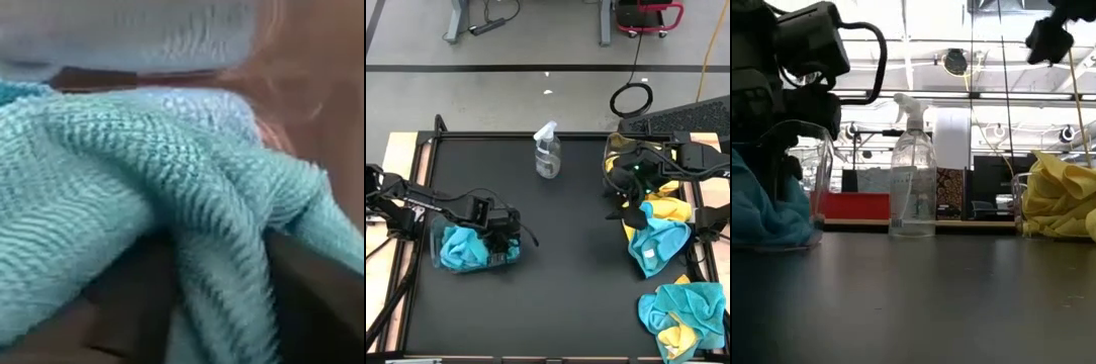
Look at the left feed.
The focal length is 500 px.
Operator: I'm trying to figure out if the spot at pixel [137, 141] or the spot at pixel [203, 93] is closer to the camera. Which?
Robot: spot at pixel [137, 141]
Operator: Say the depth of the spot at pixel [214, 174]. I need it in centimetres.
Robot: 8.9
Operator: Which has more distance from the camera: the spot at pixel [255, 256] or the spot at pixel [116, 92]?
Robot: spot at pixel [116, 92]
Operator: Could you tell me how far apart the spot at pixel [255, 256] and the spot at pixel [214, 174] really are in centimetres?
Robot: 1.6
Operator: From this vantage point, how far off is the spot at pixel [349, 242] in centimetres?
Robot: 9.5
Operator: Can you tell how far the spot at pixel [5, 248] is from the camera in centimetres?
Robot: 7.5
